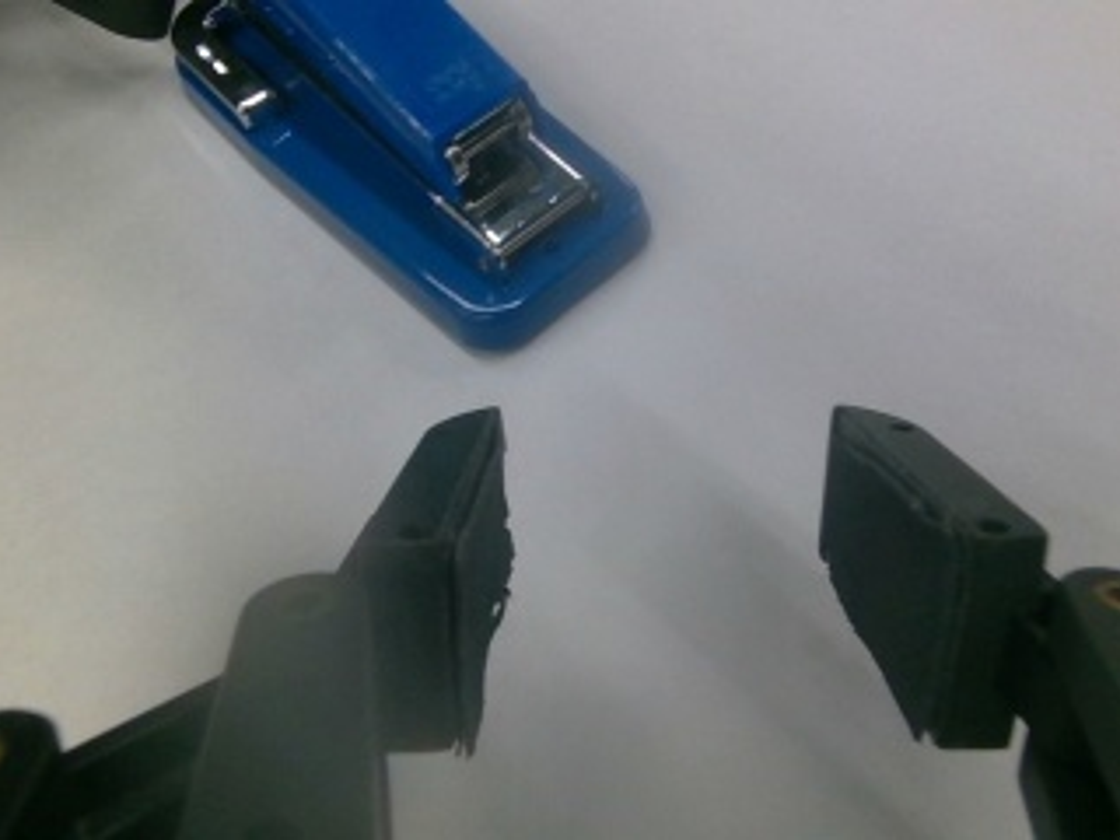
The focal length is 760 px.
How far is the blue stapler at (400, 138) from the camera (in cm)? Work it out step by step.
True size ≈ 5.3 cm
Opposite edges: (322, 220), (489, 45)
Size in the image = sqrt((489 - 322)^2 + (220 - 45)^2) = 242 px
Distance = focal length * true size / size in the image = 760 * 5.3 / 242 = 16.6 cm
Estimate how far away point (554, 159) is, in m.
0.158
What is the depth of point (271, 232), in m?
0.177
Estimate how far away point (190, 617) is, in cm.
13.6
